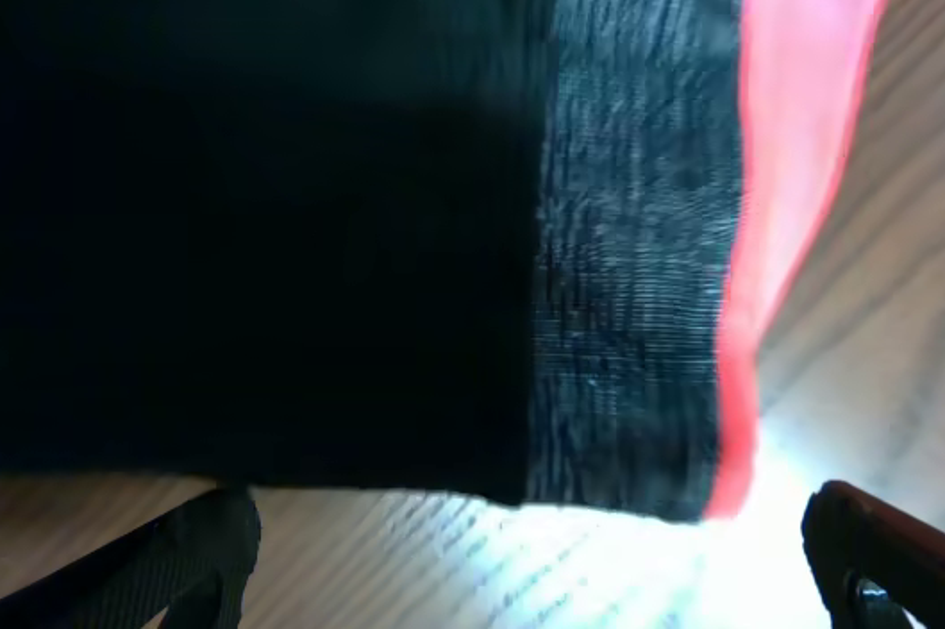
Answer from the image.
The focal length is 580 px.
Based on this wrist cam shot, is the black garment near 299,272 left of where the TCP is now?
Yes.
How far does the camera sit from the black garment near 299,272 in centimeters? Number only.
11.5
